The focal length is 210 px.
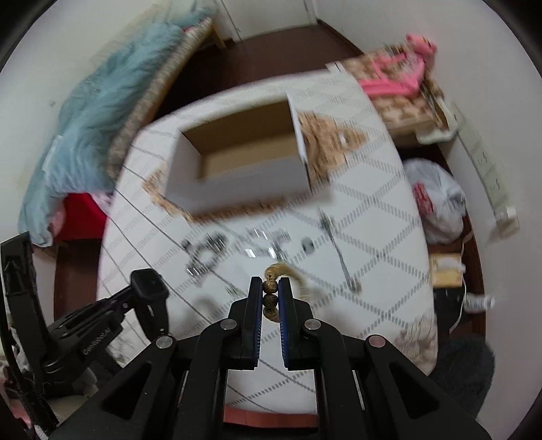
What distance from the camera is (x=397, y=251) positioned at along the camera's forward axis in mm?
205

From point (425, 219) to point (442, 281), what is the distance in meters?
0.196

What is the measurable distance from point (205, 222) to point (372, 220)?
22.1cm

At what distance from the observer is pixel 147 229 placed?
1.053ft

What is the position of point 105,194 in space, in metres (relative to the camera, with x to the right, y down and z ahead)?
(-0.488, -0.105, 0.474)

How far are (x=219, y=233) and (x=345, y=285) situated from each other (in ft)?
0.566

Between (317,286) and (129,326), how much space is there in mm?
314

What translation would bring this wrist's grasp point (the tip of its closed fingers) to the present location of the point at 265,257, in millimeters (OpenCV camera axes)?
(-6, -4, 118)

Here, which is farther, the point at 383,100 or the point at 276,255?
the point at 383,100

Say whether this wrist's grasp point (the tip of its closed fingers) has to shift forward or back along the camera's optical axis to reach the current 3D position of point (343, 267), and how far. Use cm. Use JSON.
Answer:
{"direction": "forward", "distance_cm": 8.9}

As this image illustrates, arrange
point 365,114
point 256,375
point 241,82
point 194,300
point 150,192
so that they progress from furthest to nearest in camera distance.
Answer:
point 241,82
point 150,192
point 365,114
point 194,300
point 256,375

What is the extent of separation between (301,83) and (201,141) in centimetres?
23.3

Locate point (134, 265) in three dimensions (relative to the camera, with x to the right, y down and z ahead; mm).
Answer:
(-233, 62, 305)

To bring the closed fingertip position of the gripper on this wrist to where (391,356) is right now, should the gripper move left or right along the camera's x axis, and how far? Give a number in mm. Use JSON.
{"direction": "right", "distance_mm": 39}

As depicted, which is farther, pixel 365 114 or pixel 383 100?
pixel 383 100

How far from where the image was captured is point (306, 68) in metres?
1.051

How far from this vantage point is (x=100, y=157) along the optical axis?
425 millimetres

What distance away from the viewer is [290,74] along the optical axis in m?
1.060

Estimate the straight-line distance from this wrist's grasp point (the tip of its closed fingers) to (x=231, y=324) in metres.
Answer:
0.056

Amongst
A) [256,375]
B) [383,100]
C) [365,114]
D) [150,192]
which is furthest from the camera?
[383,100]

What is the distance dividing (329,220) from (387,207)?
7.6 centimetres

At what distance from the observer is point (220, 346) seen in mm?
63

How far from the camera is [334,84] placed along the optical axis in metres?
0.319

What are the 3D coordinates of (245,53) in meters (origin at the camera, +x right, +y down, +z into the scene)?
(-0.213, -1.564, 1.357)

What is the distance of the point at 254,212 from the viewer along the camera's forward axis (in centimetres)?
27.2

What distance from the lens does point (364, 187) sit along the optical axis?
241 millimetres

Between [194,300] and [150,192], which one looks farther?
[150,192]
